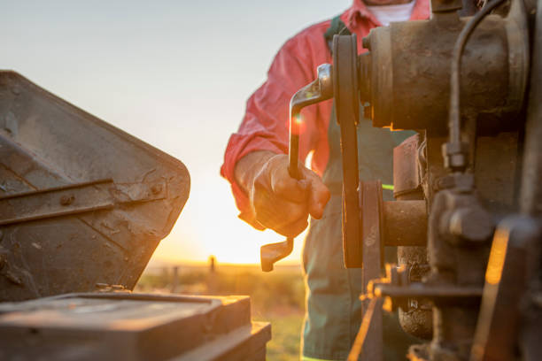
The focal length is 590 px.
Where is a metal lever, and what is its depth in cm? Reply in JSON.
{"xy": [293, 150], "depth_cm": 76.3}
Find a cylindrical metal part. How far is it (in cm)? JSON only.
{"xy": [429, 70], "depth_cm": 62.1}
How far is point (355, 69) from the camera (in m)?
0.656
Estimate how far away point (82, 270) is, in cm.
83.7
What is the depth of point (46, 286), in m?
0.837
